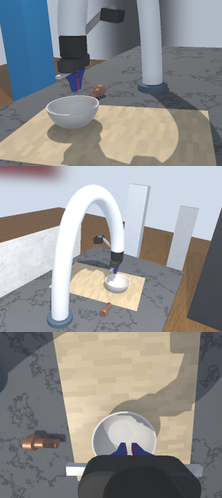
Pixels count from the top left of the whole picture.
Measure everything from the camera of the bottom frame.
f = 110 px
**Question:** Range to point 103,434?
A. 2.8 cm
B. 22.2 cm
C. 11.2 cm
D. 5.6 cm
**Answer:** B

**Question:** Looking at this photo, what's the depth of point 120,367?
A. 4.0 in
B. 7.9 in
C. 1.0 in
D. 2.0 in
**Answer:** B

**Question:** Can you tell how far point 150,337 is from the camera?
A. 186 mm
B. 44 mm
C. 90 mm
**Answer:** A

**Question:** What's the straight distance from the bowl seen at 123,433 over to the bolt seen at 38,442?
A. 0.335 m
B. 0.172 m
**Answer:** B

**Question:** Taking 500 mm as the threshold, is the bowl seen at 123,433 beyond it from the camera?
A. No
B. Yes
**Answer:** A

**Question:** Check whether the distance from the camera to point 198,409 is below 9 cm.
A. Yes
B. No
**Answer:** B

